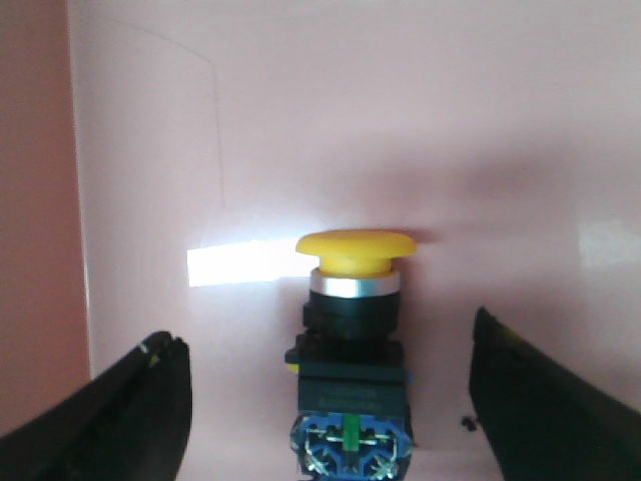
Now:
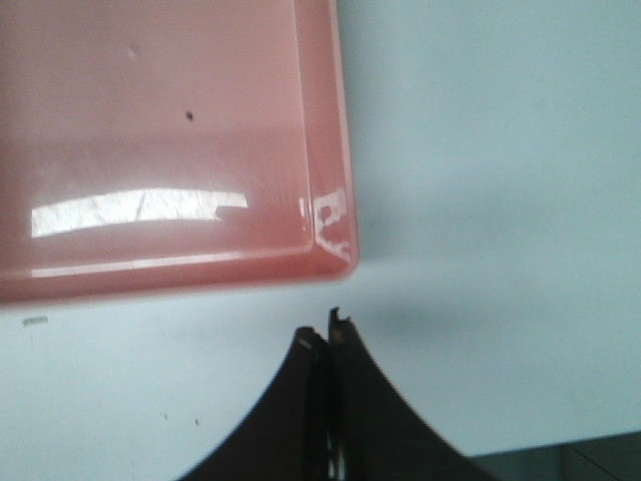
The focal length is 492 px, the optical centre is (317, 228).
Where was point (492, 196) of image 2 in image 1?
out of view
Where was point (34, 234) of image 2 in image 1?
out of view
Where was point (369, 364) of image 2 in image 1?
on the gripper
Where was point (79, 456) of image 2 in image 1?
out of view
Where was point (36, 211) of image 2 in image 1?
out of view
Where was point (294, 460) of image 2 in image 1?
on the gripper
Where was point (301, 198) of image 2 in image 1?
out of view
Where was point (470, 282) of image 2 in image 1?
out of view
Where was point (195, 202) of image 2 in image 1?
out of view
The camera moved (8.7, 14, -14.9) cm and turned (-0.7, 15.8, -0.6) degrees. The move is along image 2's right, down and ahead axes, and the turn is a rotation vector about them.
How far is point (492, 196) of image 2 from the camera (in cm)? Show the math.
Match in image 1: out of view, so can't triangulate
Estimated depth ~ 36.9 cm
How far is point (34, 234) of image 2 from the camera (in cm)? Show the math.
Match in image 1: out of view, so can't triangulate
Estimated depth ~ 31.8 cm
